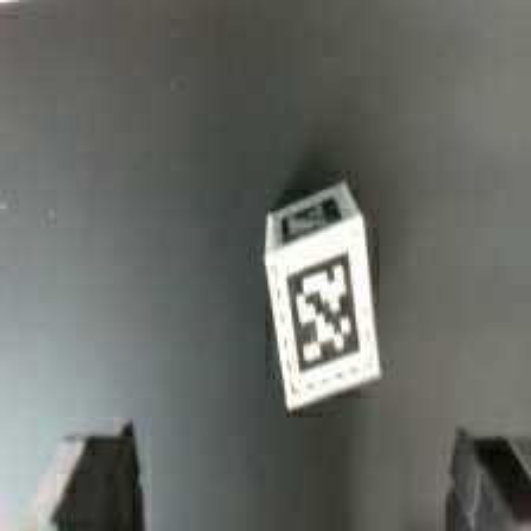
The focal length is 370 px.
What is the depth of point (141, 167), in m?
0.142
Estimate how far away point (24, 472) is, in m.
0.165
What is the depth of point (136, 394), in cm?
15.7
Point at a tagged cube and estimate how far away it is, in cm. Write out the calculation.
Position in the image: (316, 245)
Endpoints: (271, 303), (372, 288)
Apparent span = sqrt((372 - 271)^2 + (303 - 288)^2) = 102 px
Actual span ≈ 3.1 cm
Depth = focal length * actual span / apparent span = 370 * 3.1 / 102 = 11.2 cm
